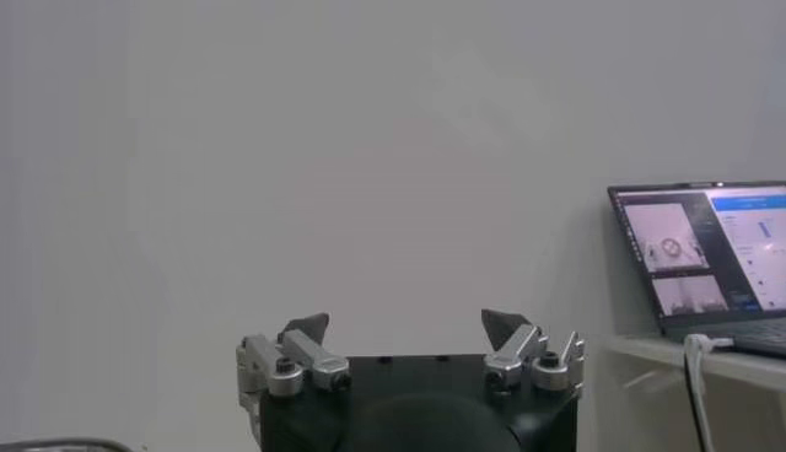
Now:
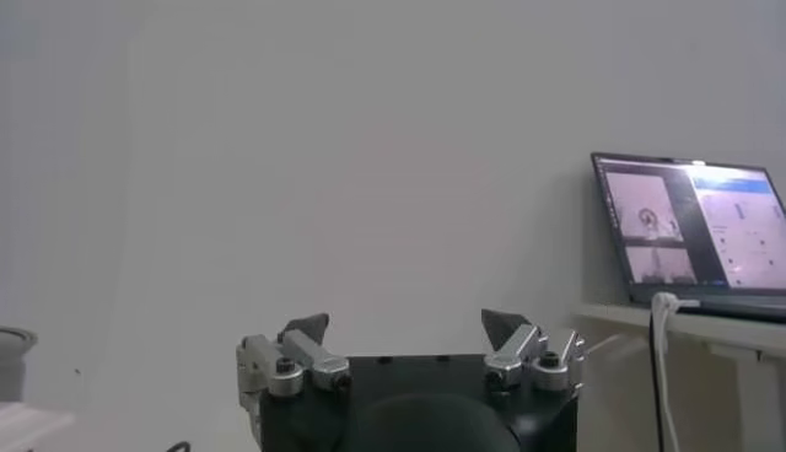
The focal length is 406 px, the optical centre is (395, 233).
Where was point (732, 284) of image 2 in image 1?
[765, 306]
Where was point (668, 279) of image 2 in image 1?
[699, 308]
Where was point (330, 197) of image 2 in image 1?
[361, 258]
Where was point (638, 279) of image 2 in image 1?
[667, 312]
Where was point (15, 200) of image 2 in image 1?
[77, 293]
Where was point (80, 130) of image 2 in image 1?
[128, 222]
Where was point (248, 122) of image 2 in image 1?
[278, 196]
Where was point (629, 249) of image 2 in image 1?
[656, 282]
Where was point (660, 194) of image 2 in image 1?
[680, 222]
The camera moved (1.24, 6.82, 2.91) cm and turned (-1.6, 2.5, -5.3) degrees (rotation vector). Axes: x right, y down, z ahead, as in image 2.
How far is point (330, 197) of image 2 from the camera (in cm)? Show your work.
Same point in image 1: (361, 258)
Lens distortion: small
With the camera's turn undone = (361, 258) rotated by (1.6, -2.5, 5.3) degrees = (342, 243)
Disparity in y = 243 - 197 = 46 px
Pixels from centre = 243 - 233 = 10 px
Depth = (focal length * move down - pixels from centre * move ahead) / disparity = (406 * 6.82 - 10 * 2.91) / 46 = (2768.92 - 29.1) / 46 = 2739.82 / 46 = 59.6 cm
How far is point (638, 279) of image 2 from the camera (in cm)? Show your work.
Same point in image 1: (667, 312)
Lens distortion: small
With the camera's turn undone = (667, 312) rotated by (1.6, -2.5, 5.3) degrees = (633, 321)
Disparity in y = 321 - 279 = 42 px
Pixels from centre = 321 - 233 = 88 px
Depth = (focal length * move down - pixels from centre * move ahead) / disparity = (406 * 6.82 - 88 * 2.91) / 42 = (2768.92 - 256.08) / 42 = 2512.84 / 42 = 59.8 cm
